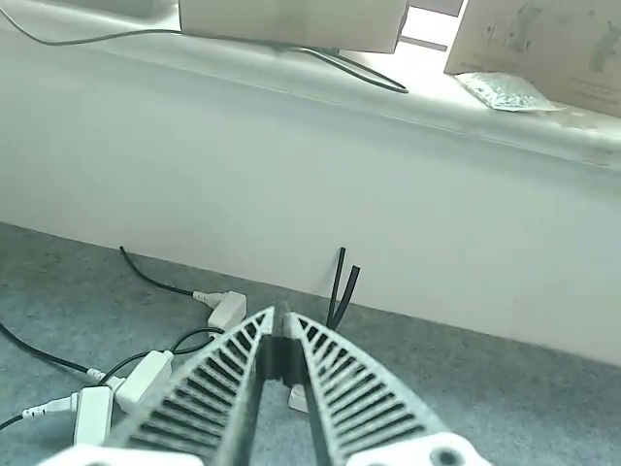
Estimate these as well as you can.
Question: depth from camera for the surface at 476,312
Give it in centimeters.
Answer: That's 50.6 cm.

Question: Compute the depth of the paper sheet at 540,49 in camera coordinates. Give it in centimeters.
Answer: Its depth is about 37.8 cm.

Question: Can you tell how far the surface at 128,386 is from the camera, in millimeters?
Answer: 362 mm from the camera.

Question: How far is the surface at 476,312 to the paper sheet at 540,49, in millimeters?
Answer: The distance is about 279 mm.

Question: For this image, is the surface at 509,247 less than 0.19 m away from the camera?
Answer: no

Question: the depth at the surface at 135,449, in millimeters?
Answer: It's about 78 mm away.

